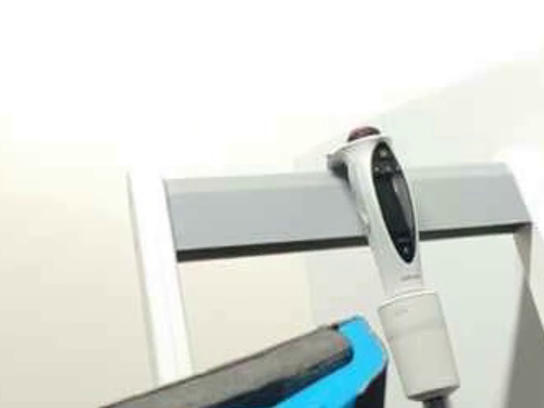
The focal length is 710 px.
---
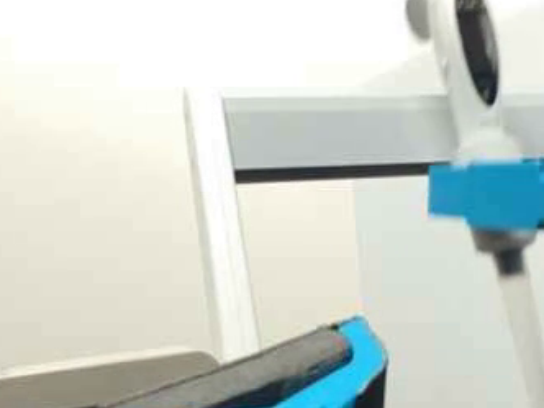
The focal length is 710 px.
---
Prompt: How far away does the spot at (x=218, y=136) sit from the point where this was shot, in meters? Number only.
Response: 0.417

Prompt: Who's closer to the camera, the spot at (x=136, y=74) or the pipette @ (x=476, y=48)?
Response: pipette @ (x=476, y=48)

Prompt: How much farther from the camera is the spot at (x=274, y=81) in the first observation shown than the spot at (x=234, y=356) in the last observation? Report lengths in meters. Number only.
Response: 0.690

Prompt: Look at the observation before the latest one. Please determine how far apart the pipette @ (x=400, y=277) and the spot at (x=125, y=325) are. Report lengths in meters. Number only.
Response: 0.554

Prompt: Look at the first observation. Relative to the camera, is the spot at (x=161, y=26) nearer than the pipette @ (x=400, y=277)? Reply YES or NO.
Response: NO

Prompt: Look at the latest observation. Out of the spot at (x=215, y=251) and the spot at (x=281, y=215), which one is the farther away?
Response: spot at (x=281, y=215)

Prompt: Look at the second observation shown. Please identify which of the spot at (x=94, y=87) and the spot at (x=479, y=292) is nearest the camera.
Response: spot at (x=479, y=292)

